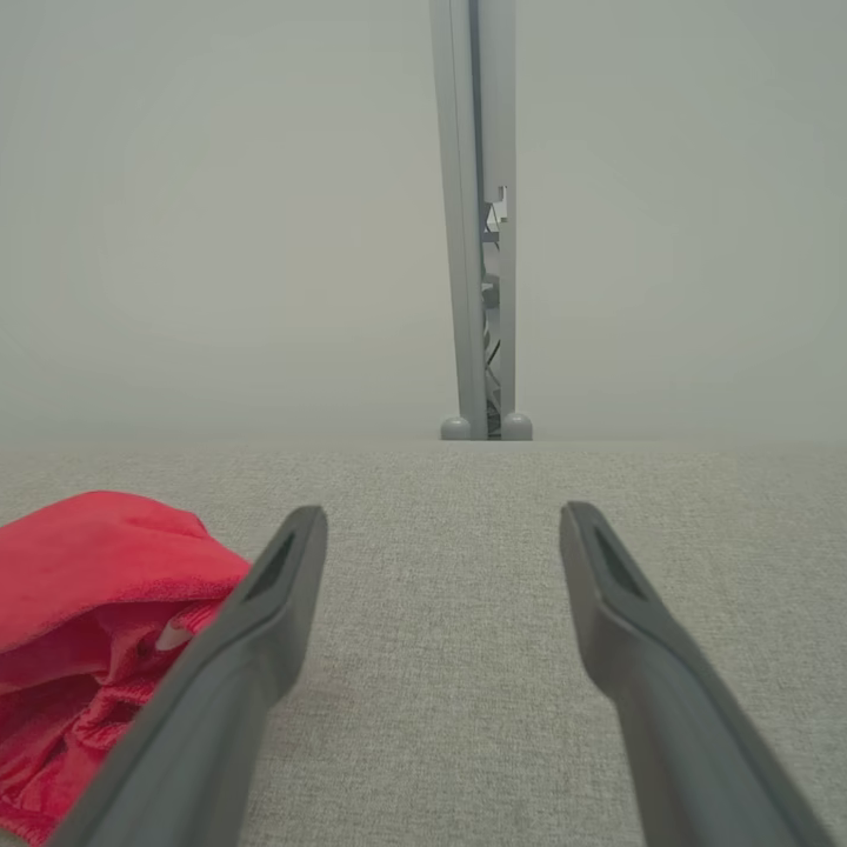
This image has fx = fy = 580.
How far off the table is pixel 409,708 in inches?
0.0 inches.
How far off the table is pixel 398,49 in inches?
10.9 inches.
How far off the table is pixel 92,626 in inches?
2.6 inches.
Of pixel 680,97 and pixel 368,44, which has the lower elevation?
Pixel 680,97.
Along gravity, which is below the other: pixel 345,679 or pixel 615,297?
Pixel 345,679.
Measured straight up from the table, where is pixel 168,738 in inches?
5.6 inches.
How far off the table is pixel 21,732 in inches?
0.7 inches.
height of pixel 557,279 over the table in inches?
2.2 inches.
